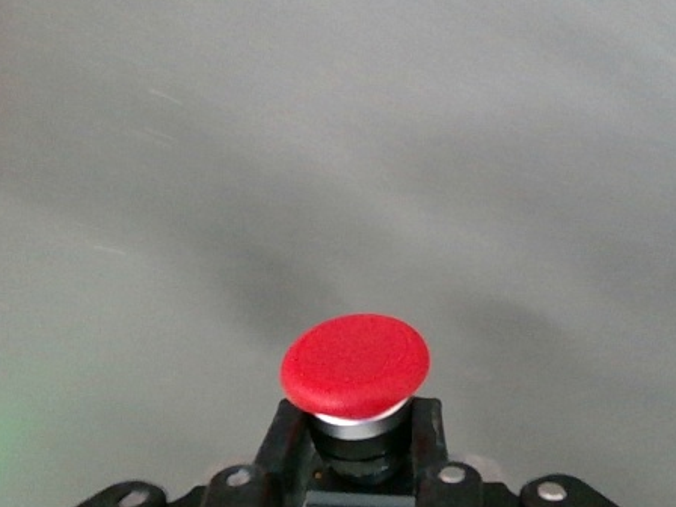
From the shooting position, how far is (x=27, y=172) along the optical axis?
278 mm

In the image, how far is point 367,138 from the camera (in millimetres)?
223

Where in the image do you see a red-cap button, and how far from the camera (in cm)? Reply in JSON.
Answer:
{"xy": [355, 390], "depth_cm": 13.8}

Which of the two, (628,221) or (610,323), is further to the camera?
(610,323)

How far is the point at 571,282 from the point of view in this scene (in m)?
0.225

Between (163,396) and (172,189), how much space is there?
0.398 feet

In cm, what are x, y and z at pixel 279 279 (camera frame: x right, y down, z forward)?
(-2.5, 1.2, 26.5)

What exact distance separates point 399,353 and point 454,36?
115 millimetres

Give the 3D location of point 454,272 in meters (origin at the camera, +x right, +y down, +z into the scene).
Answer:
(0.048, 0.008, 0.238)

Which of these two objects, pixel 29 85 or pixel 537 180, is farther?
pixel 29 85

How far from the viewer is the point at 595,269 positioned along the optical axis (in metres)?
0.220

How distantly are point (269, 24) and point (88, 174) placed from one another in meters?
0.111

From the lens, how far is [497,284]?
0.235 metres

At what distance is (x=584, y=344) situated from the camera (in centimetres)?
23.6

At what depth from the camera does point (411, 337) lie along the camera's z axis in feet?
0.497

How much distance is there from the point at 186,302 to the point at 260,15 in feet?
0.455

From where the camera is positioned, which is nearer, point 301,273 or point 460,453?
point 301,273

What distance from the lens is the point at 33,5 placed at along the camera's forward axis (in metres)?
0.238
